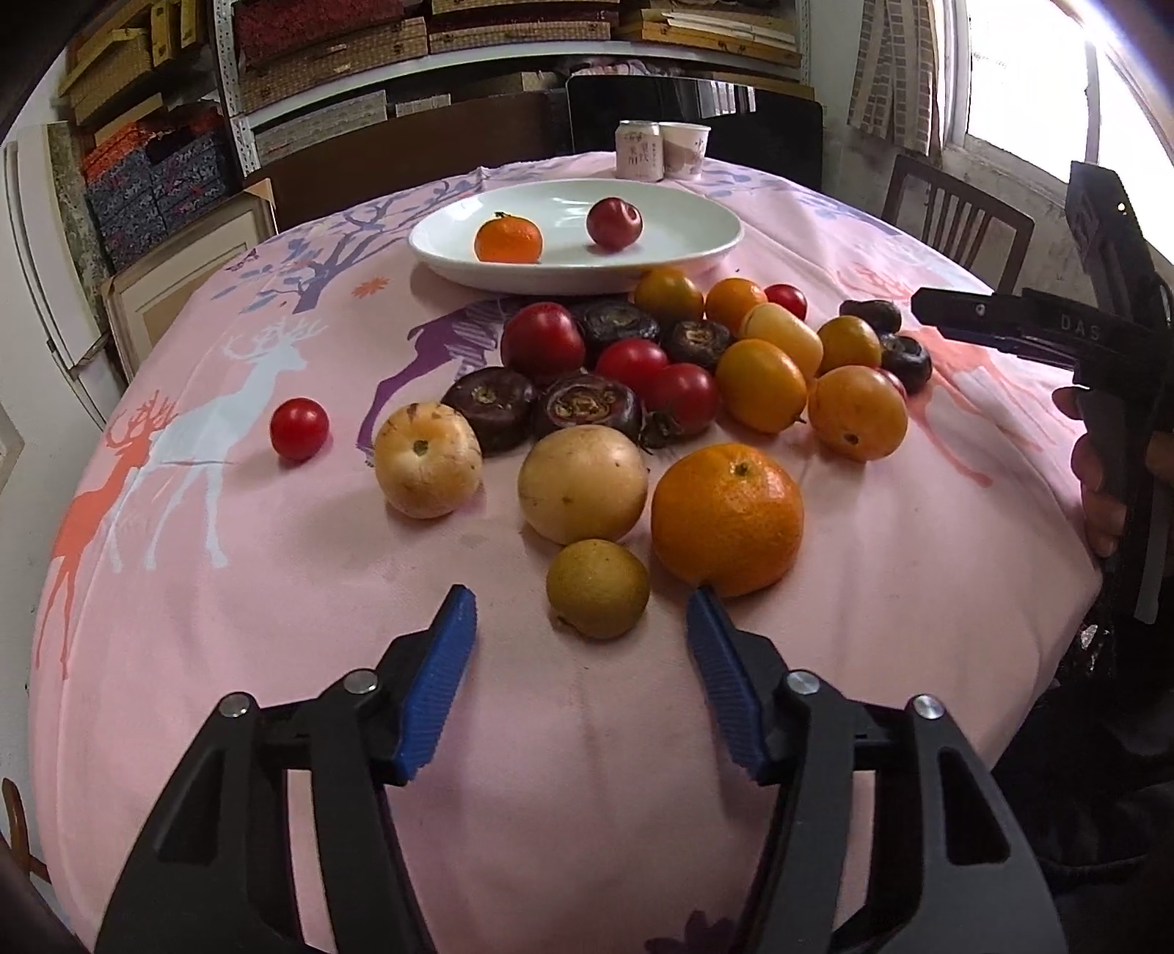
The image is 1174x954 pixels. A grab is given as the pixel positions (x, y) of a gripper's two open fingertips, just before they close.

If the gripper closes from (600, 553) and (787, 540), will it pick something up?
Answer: No

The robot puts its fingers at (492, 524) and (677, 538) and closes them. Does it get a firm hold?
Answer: Yes

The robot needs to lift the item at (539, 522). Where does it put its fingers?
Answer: [[487, 543], [679, 545]]

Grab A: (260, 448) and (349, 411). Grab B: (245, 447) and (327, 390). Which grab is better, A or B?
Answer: A

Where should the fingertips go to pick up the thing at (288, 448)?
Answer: [[244, 488], [363, 393]]

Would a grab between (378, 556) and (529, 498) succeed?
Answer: No

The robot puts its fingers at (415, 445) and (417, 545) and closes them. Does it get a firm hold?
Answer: Yes

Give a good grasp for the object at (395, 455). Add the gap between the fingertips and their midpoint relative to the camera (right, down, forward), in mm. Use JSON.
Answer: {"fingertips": [[336, 507], [546, 454]], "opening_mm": 85, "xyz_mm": [-53, -1, 161]}

